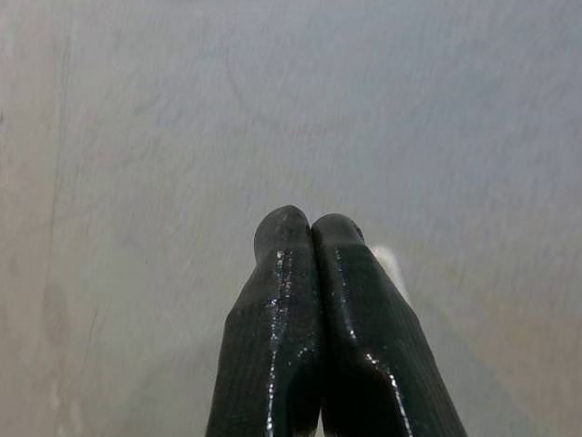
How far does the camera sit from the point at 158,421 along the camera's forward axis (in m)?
0.237

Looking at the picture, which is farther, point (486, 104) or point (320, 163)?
point (320, 163)

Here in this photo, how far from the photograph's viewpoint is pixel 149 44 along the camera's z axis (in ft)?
0.798

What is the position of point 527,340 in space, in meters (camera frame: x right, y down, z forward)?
(0.073, 0.038, 0.117)

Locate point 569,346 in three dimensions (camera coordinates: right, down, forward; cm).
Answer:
(8.1, 3.7, 11.1)

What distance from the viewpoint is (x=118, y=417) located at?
26.6cm

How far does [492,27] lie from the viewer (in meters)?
0.124

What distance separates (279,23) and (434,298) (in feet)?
0.463

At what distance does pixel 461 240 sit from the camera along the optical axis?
12.9 cm

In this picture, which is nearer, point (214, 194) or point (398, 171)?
point (398, 171)

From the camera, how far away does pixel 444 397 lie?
5.8 cm

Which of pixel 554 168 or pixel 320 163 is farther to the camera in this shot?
pixel 320 163

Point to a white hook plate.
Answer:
(387, 265)

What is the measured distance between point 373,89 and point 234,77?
0.081m

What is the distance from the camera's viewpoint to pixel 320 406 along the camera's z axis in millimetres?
62

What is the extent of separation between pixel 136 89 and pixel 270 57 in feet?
0.381

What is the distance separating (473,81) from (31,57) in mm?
415

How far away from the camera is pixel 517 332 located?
0.119 meters
